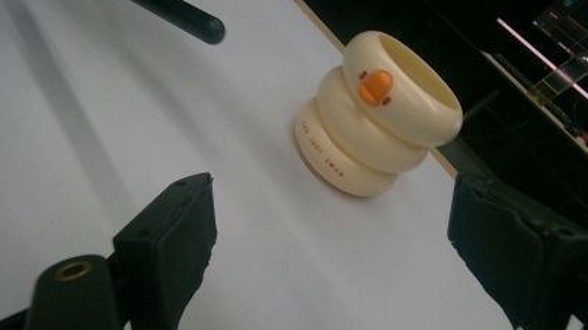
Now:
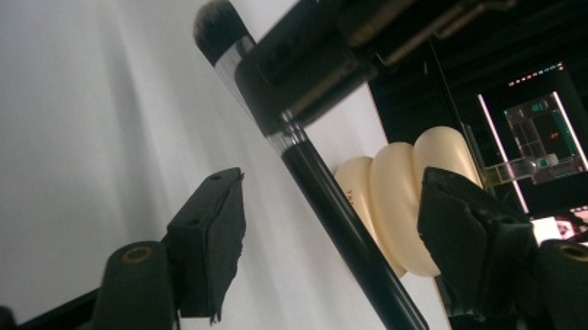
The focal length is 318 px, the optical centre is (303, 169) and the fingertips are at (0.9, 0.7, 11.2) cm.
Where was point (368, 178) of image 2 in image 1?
[320, 114]
